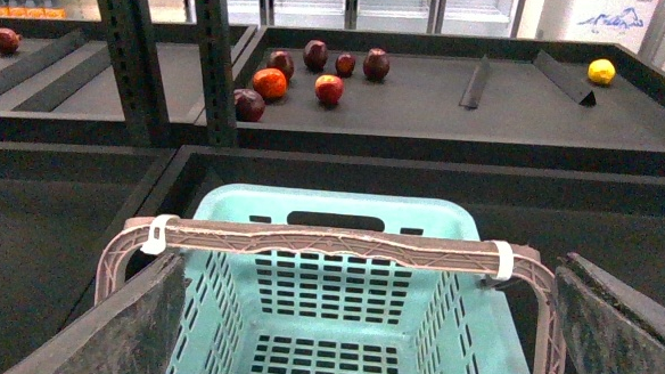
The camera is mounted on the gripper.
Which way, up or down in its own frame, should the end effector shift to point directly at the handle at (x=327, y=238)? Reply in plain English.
To aim directly at the handle at (x=327, y=238), the end effector must shift, in its own frame, down.
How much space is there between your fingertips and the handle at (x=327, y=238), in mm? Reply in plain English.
The gap between the jaw tips and the handle at (x=327, y=238) is about 168 mm.
